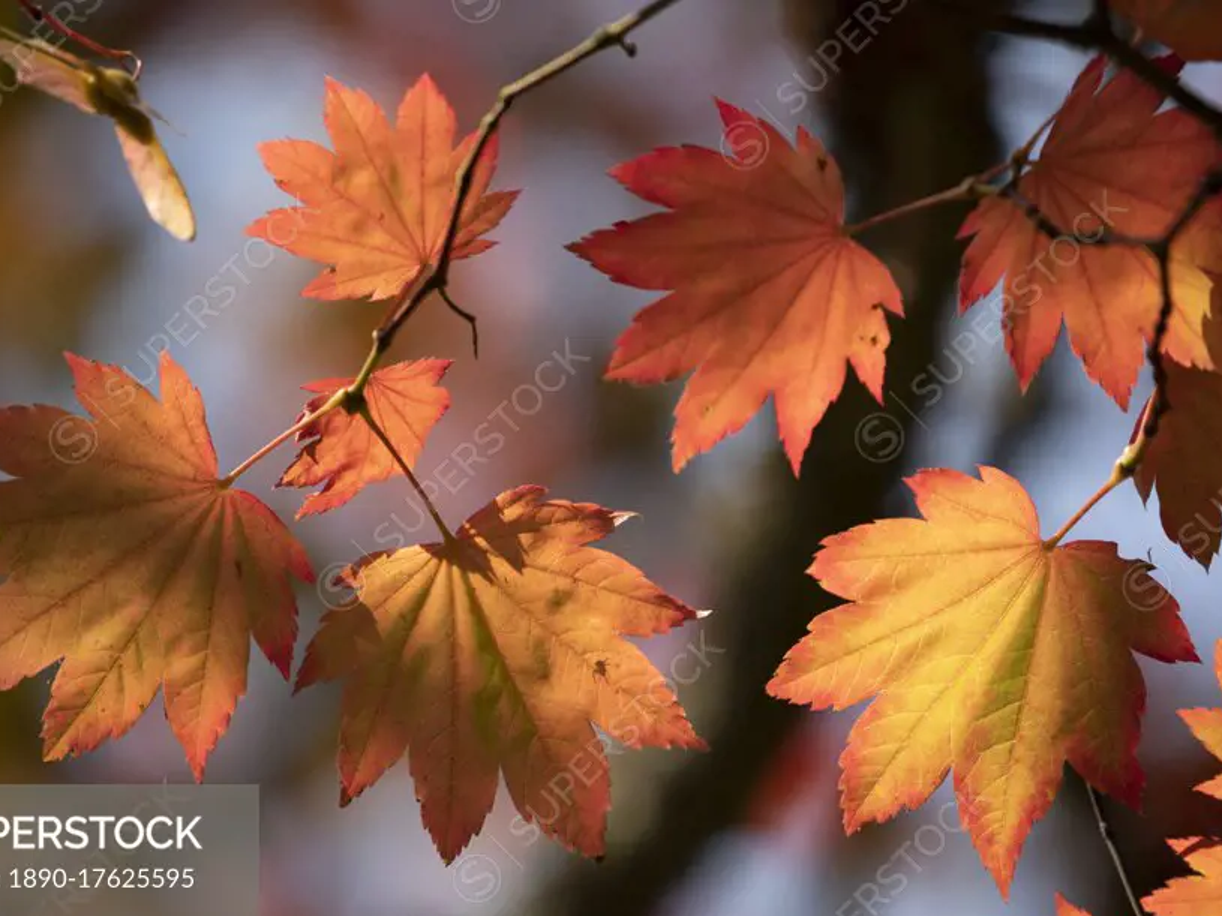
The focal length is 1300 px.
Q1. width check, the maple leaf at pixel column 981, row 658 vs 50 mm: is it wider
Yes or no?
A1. yes

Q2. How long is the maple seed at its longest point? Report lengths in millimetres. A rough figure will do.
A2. 41 mm

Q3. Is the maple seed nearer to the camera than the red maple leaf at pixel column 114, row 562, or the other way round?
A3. the maple seed

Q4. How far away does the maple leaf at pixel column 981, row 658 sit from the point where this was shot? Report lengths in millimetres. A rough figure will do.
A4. 262 mm

